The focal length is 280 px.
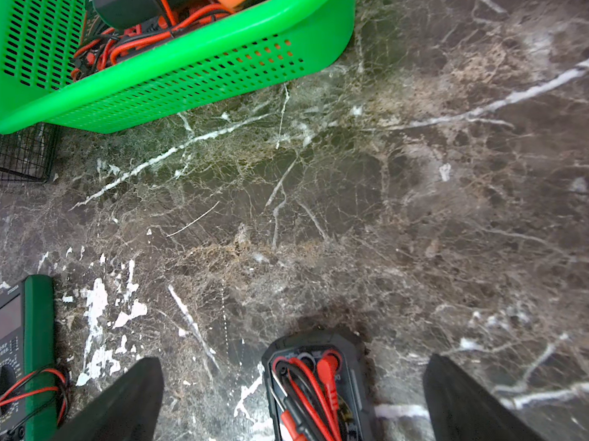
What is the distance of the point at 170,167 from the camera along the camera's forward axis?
28.3cm

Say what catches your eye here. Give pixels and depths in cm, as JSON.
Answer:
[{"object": "table", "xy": [500, 180], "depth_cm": 17.5}, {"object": "black multimeter", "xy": [359, 380], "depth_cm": 16.5}]

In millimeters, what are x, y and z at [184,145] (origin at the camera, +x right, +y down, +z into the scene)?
(-110, -71, 279)

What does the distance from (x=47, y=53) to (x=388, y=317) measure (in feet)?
1.36

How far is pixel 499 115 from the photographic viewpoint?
179 mm

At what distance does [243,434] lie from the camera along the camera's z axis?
218 mm

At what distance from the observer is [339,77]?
224 mm

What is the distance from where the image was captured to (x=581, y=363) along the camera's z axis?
152 mm

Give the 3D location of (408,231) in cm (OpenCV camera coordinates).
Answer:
(7.7, 0.7, 19.1)

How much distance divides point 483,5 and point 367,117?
0.10m

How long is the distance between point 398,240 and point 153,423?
162 mm

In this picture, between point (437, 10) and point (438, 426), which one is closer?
point (438, 426)

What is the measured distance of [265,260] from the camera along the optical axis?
0.23 metres

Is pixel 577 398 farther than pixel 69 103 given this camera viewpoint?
No

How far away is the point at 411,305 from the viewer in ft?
0.61

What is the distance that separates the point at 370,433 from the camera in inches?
6.36

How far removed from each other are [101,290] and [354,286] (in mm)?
269

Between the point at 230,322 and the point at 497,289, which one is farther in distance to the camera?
the point at 230,322
